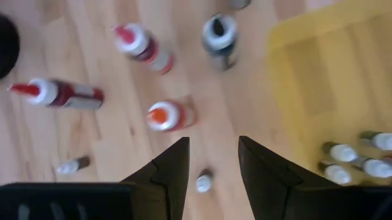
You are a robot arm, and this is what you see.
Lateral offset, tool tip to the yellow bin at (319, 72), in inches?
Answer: Right by 6 in
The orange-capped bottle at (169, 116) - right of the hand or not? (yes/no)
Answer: No
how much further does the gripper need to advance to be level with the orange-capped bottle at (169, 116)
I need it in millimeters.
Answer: Roughly 78 mm
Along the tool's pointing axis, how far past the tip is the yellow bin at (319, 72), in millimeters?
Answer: Roughly 159 mm
